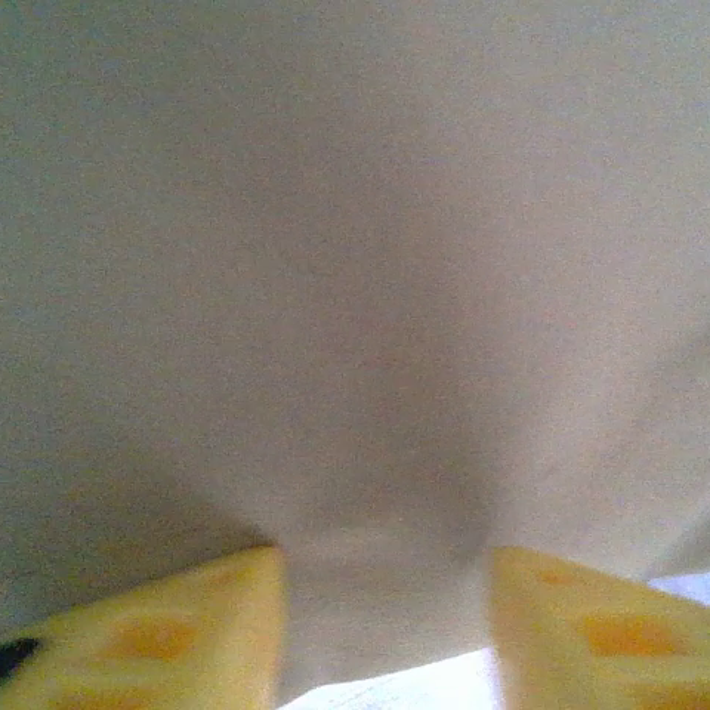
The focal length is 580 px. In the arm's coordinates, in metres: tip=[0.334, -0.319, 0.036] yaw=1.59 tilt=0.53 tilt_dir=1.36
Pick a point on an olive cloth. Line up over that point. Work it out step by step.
Olive cloth: at (388, 266)
Where the gripper would land: (350, 527)
Offset right in the picture: about 0.008 m
Offset up in the picture: about 0.047 m
Picture right, in the arm's axes = (cos(yaw), sin(yaw)) = (cos(1.59), sin(1.59)) = (-0.019, 1.000)
Picture up, in the arm's axes = (-sin(yaw), cos(yaw)) = (-1.000, -0.019)
Move = offset right * picture right + offset up * picture up = 0.008 * (-0.019, 1.000) + 0.047 * (-1.000, -0.019) = (-0.047, 0.007) m
Goal = tip + move = (0.334, -0.319) + (-0.047, 0.007) = (0.287, -0.312) m
Length of the move = sqrt((-0.047)^2 + 0.007^2) = 0.048 m
Lined up before moving (within 0.02 m)? 0.048 >= 0.02, so no
